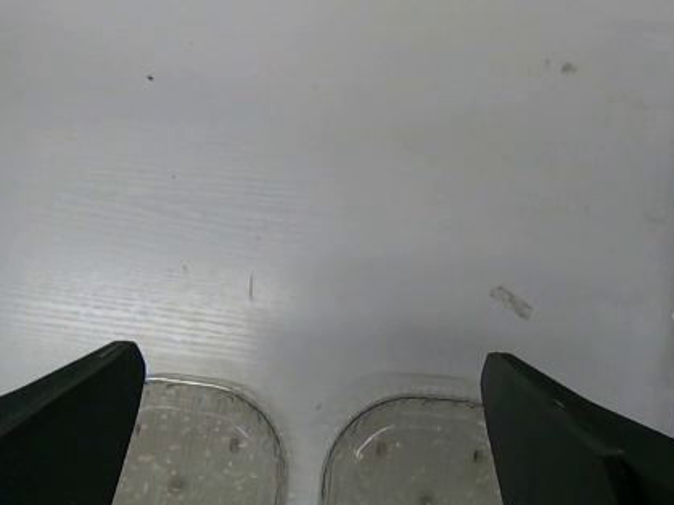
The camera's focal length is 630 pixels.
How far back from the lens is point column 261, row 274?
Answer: 419 mm
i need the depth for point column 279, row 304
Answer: 417 mm
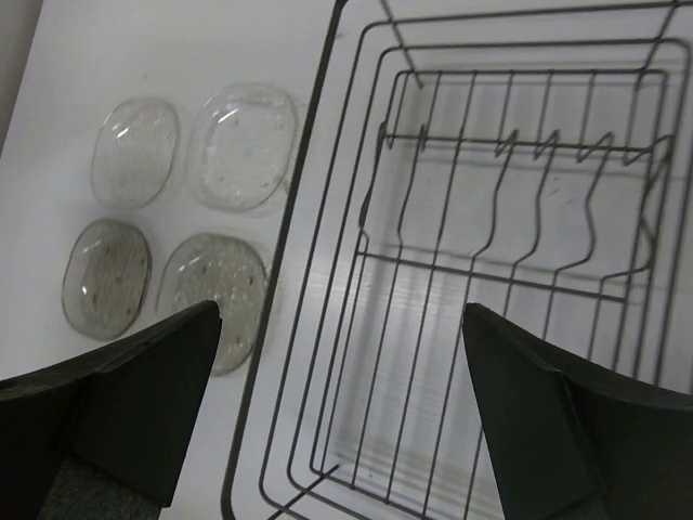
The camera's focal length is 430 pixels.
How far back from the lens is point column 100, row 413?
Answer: 81 mm
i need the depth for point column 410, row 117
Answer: 397 mm
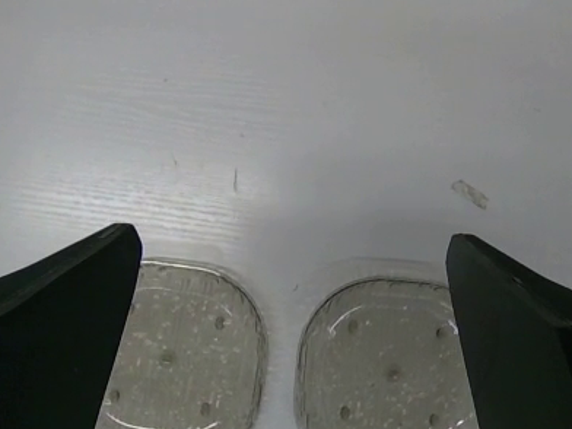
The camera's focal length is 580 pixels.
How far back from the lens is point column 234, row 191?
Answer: 423 mm
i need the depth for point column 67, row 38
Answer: 422 mm
